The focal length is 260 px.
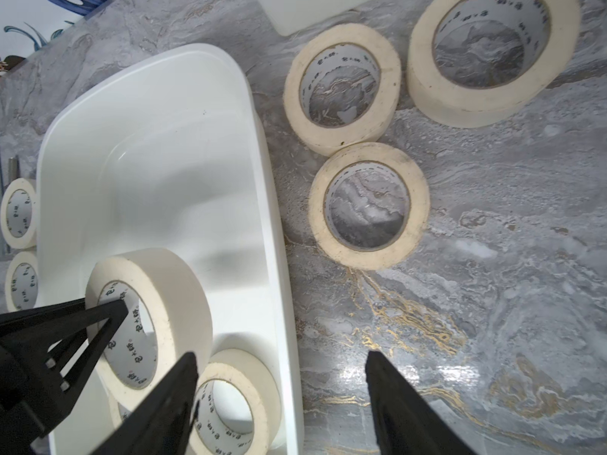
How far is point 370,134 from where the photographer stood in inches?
9.82

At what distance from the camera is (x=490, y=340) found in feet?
0.821

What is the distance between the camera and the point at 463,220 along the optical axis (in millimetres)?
258

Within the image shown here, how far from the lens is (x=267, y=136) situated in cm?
31.6

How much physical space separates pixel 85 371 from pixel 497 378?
0.349 m

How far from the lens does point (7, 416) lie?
143 mm

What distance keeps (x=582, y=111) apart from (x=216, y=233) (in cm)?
37.9

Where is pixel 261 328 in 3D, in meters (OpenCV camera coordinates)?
(-0.051, 0.112, 0.305)

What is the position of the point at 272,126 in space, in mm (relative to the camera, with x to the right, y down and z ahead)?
(-39, -118, 315)

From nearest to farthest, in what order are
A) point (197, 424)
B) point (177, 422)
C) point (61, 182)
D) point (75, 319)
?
point (177, 422) → point (75, 319) → point (197, 424) → point (61, 182)

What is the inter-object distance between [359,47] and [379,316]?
0.256 metres

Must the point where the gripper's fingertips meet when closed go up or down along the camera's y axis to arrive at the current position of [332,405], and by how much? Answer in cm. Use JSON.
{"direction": "down", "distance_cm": 13.4}

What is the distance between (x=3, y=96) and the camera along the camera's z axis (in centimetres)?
48.6

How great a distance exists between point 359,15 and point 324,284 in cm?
28.8

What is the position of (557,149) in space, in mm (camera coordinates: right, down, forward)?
(220, -63, 239)

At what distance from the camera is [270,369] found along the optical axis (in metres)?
0.302

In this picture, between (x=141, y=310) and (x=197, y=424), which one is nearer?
(x=141, y=310)

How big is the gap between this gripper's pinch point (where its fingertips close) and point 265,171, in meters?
0.162

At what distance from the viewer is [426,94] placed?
23.8cm

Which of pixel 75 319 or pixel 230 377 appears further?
pixel 230 377

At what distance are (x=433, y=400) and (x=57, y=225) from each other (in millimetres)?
524

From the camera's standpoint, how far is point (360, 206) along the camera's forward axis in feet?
0.933

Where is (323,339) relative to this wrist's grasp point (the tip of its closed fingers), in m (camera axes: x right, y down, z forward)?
(0.028, 0.069, 0.196)

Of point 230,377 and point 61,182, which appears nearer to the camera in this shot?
point 230,377

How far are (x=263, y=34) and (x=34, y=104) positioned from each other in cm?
49.0

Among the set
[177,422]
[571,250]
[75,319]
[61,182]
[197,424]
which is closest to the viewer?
[177,422]

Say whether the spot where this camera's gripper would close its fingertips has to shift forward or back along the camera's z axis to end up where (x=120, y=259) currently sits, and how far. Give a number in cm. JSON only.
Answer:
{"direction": "forward", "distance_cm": 9.3}
